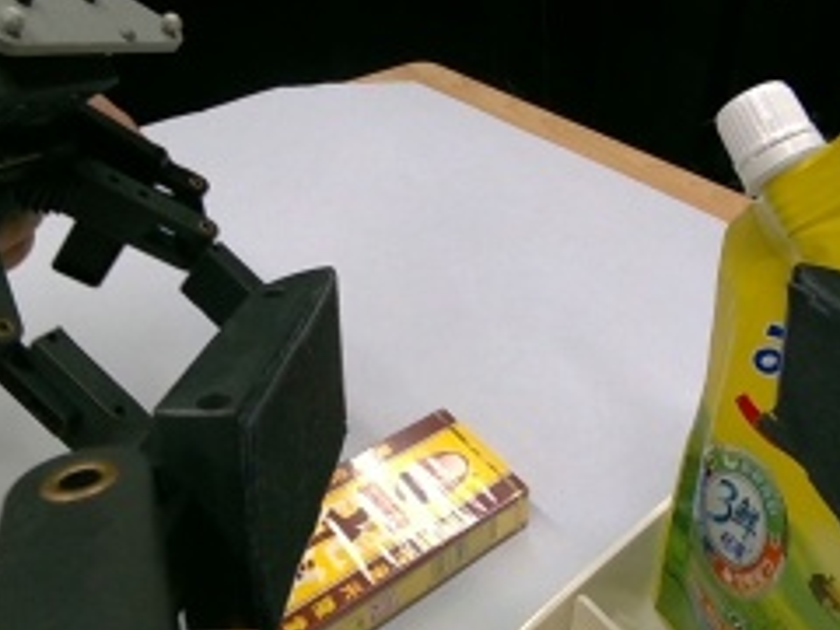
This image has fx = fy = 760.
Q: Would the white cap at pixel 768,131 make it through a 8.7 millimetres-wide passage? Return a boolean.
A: False
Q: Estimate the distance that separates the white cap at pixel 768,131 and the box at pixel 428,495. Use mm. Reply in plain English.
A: Between the white cap at pixel 768,131 and the box at pixel 428,495, the distance is 195 millimetres.
